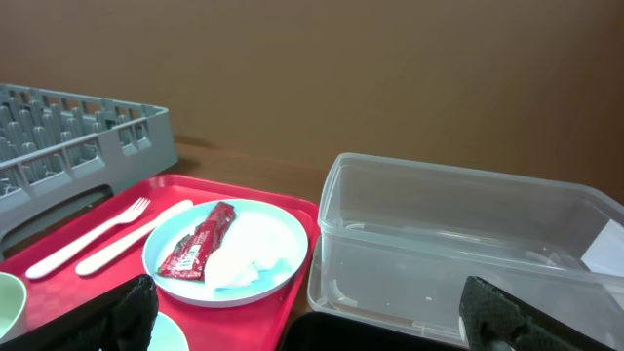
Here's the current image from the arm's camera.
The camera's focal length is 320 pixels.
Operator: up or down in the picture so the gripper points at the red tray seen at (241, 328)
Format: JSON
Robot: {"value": "down"}
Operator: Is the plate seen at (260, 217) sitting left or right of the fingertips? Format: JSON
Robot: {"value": "left"}
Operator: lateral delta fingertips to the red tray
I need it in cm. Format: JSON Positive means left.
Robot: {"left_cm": 6.2}
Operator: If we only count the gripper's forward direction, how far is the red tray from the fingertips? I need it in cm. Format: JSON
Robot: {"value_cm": 13.0}
